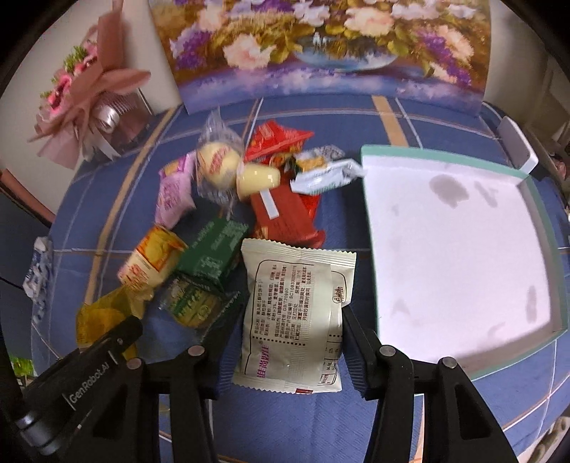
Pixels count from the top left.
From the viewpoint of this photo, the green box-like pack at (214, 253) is 0.171 metres away.
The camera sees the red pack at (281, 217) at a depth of 0.172 metres.
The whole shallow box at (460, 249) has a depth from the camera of 0.170 metres.
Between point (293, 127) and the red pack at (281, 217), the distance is 0.175 metres.
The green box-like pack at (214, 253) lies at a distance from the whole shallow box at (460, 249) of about 0.232 metres.
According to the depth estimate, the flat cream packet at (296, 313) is 0.098 metres from the camera.
